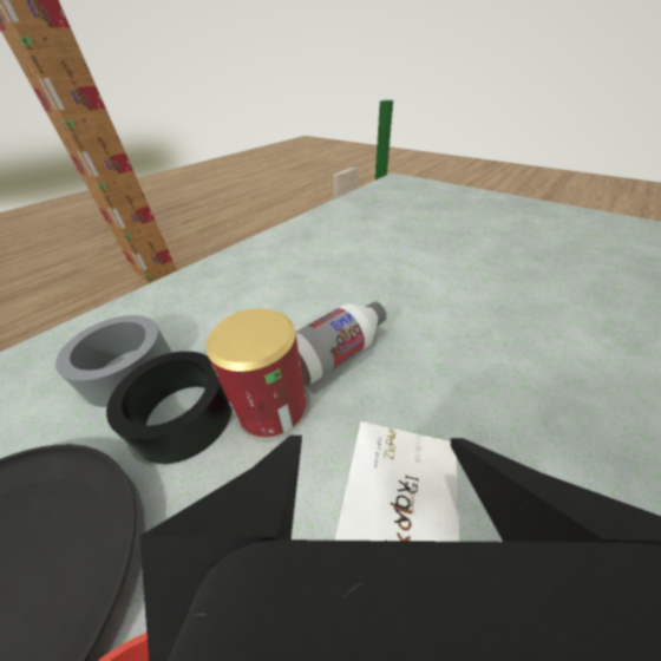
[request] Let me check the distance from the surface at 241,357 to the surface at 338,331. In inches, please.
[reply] 5.0
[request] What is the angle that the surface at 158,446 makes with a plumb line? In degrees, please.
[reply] 0
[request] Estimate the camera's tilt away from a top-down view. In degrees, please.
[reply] 47
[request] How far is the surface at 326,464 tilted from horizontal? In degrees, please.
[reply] 0
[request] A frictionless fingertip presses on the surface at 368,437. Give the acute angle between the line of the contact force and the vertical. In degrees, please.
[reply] 0
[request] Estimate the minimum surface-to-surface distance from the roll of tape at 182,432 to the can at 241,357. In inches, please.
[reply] 0.2
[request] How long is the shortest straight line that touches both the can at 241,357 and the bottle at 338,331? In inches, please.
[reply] 0.2
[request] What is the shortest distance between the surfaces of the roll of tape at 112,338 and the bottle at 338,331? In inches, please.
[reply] 5.5
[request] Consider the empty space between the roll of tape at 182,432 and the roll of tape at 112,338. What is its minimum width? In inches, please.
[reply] 0.4
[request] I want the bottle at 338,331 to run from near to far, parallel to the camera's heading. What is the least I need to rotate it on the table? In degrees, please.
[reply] 52
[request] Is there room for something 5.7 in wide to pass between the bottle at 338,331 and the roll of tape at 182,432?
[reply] nope
